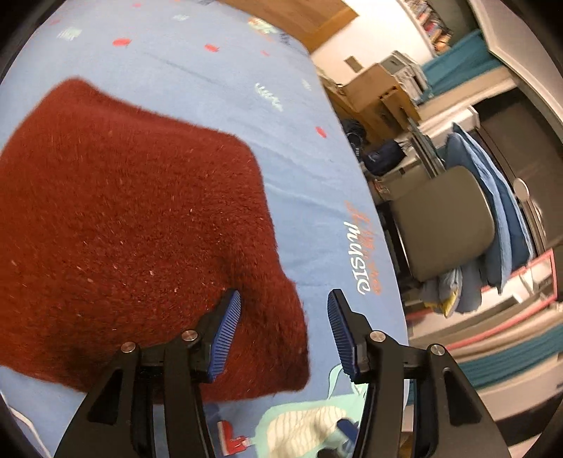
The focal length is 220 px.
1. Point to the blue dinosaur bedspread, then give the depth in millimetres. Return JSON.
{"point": [218, 95], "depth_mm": 353}
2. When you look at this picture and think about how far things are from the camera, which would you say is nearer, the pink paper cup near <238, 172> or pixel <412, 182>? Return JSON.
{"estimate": null}
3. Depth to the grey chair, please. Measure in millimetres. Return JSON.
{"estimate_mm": 757}
